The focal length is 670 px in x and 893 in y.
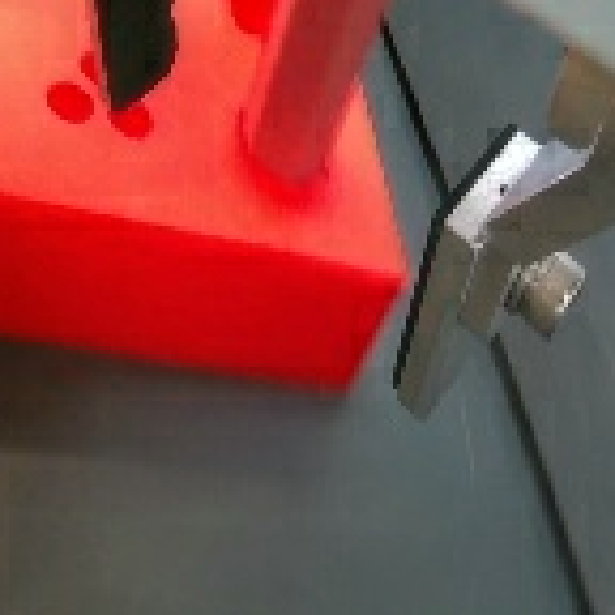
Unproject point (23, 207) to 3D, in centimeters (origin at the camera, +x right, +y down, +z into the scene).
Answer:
(-8.3, -2.2, 18.7)

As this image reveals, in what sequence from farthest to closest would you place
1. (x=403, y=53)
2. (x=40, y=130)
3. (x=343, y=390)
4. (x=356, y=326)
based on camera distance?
1. (x=403, y=53)
2. (x=343, y=390)
3. (x=356, y=326)
4. (x=40, y=130)

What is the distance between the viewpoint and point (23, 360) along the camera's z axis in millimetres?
216

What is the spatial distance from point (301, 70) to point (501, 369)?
0.150 meters

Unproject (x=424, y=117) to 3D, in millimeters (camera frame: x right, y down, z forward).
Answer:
(64, -79, 382)

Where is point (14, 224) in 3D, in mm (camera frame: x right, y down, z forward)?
(-87, -19, 191)

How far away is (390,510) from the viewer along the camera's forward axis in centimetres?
24.5

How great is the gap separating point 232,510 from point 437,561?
77 mm

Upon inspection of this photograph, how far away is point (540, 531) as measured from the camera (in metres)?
0.268

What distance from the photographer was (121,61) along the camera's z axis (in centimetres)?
16.3

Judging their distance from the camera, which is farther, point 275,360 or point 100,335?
point 275,360

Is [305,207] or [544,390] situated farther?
[544,390]

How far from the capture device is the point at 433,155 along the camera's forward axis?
1.212 ft

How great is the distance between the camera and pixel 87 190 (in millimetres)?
196

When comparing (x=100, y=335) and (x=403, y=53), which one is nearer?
(x=100, y=335)

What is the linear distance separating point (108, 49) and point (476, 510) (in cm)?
18.5

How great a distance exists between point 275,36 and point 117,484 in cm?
11.9

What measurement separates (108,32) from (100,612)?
12.0cm

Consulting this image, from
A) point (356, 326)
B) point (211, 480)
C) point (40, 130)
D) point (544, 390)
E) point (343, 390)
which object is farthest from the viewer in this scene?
point (544, 390)

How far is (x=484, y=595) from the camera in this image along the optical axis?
24.2 cm

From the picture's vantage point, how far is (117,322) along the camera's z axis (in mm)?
223

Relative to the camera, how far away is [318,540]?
0.227 metres
